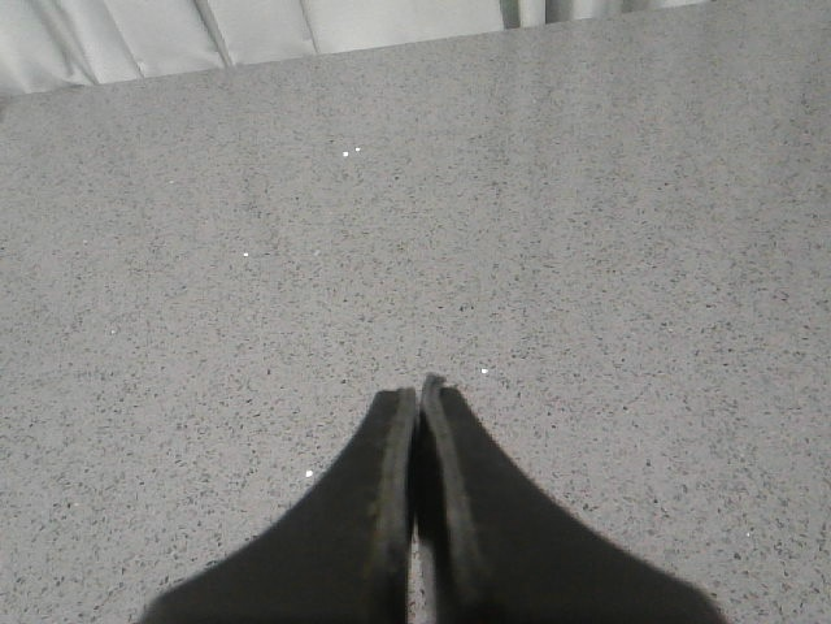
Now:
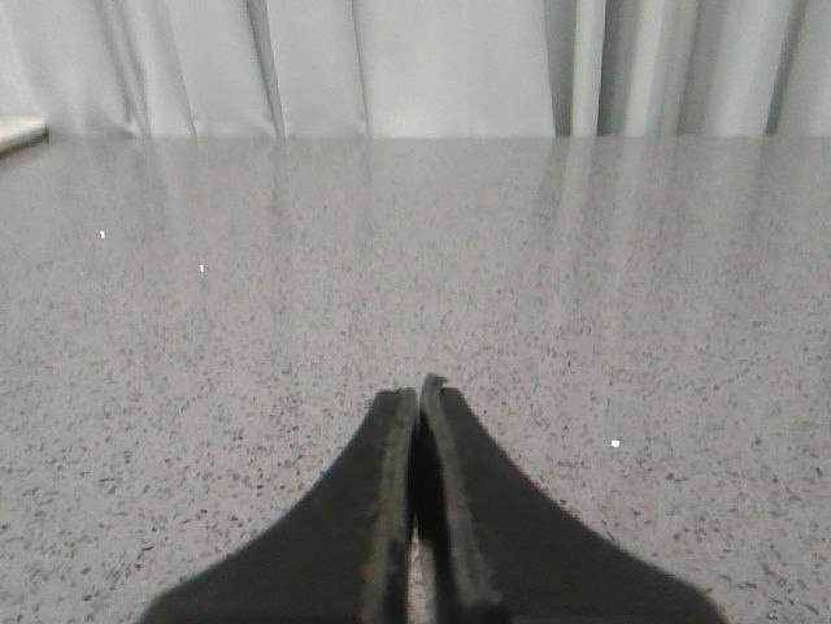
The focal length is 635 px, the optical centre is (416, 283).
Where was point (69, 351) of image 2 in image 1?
[137, 429]
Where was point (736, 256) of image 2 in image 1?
[659, 226]
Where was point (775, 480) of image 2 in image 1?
[656, 497]
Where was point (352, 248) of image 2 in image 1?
[332, 258]
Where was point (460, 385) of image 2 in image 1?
hidden
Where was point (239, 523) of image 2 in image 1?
hidden
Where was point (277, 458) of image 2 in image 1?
hidden
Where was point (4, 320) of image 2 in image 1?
[71, 398]
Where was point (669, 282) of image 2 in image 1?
[600, 272]
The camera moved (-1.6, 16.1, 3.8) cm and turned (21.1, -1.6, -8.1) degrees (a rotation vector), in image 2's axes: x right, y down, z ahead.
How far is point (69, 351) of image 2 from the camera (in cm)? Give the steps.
Same point in image 1: (137, 429)
Lens distortion: small
With the camera's turn undone = (137, 429) rotated by (-21.1, 1.6, 8.1) degrees = (77, 657)
Shift in y = 657 - 351 = 306 px
Pixels from centre = 657 - 283 = 374 px
Depth = (focal length * move down - pixels from centre * move ahead) / shift = (635 * 16.1 - 374 * 3.8) / 306 = (10223.5 - 1421.2) / 306 = 8802.3 / 306 = 28.8 cm
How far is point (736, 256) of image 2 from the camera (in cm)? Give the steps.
Same point in image 1: (659, 226)
Lens distortion: small
With the camera's turn undone = (659, 226) rotated by (-21.1, 1.6, 8.1) degrees = (680, 504)
Shift in y = 504 - 256 = 248 px
Pixels from centre = 504 - 283 = 221 px
Depth = (focal length * move down - pixels from centre * move ahead) / shift = (635 * 16.1 - 221 * 3.8) / 248 = (10223.5 - 839.8) / 248 = 9383.7 / 248 = 37.8 cm
